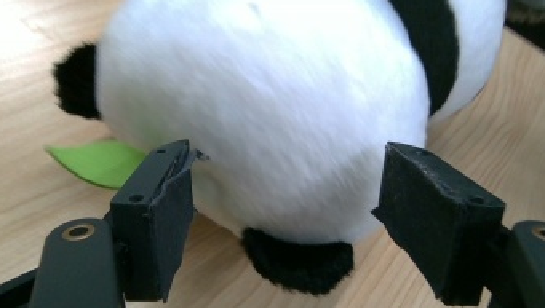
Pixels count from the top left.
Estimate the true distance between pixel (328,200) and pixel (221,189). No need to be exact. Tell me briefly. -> 4 cm or so.
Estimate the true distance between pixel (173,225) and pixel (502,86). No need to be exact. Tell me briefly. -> 40 cm or so.
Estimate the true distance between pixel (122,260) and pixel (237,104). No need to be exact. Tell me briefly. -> 6 cm or so.
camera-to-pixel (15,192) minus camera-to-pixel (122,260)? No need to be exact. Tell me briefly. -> About 8 cm further away.
